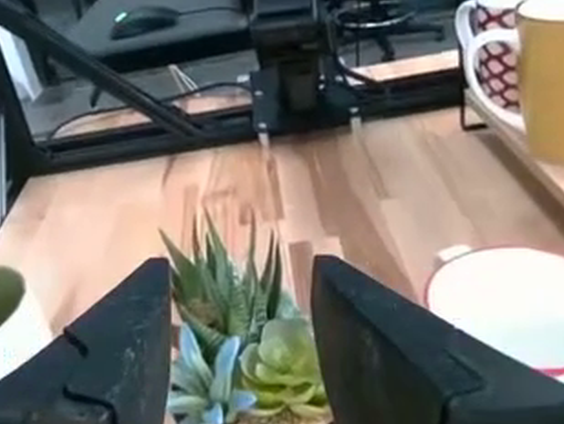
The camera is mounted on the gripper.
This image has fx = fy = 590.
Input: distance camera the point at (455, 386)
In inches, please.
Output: 2.6 in
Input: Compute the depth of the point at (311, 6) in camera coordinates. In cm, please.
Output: 62.8 cm
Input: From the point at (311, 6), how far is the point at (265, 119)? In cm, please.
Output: 14.5 cm
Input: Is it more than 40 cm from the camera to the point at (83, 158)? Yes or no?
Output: yes
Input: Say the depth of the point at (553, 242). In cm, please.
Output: 49.5 cm
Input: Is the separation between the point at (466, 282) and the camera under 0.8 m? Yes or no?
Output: yes
